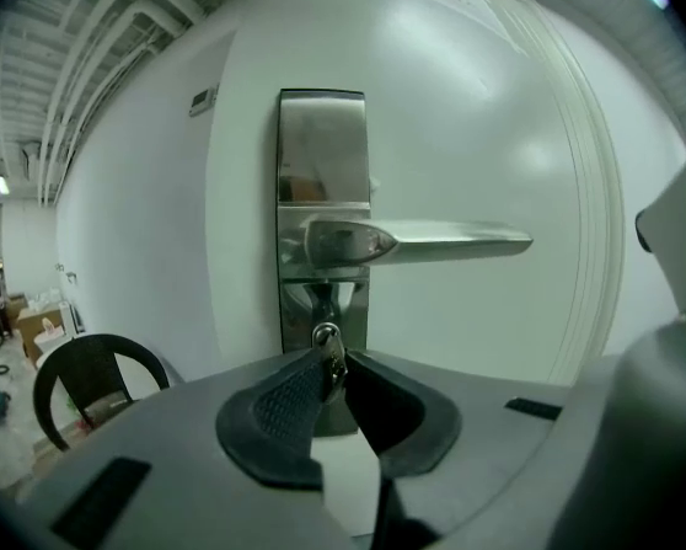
Which one is closer up, the silver lock plate @ (322, 192) or the spot at pixel (336, 230)?
Answer: The spot at pixel (336, 230).
Is the distance from the camera to the level lever handle @ (428, 243) smaller than the distance from the camera to the spot at pixel (413, 129)? Return a boolean.
Answer: True
Quick one: depth of the white door @ (477, 132)? Say it as you would aloud.
Answer: Thirteen centimetres.
Which is nearer to us in this shot, the spot at pixel (346, 252) or the spot at pixel (385, 316)?
Answer: The spot at pixel (346, 252).
